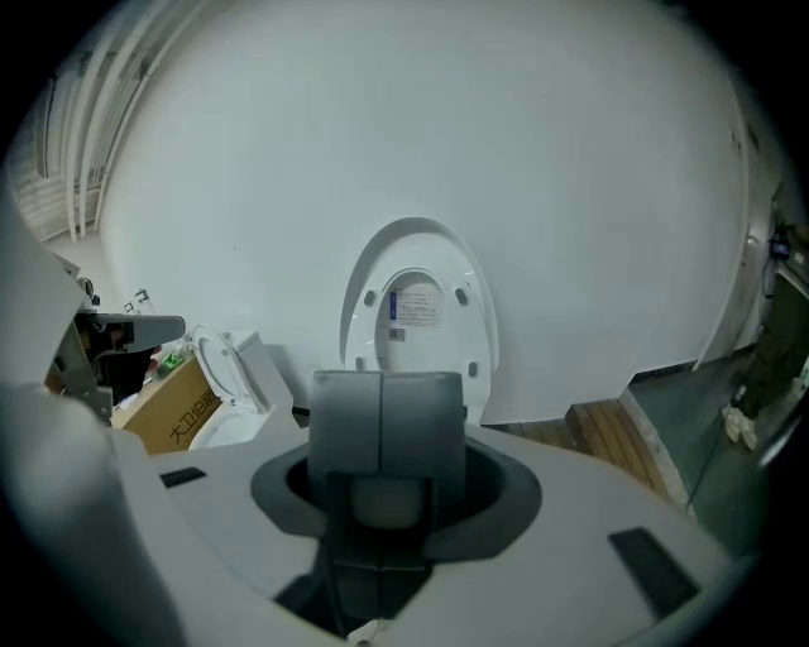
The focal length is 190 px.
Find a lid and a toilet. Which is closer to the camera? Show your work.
Lid: at (231, 387), depth ≈ 65.3 cm
Toilet: at (422, 314), depth ≈ 51.9 cm
Depths: 51.9 < 65.3
Closer to the camera: toilet
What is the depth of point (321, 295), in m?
0.65
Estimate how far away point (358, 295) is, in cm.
49.1
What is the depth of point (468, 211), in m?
0.45
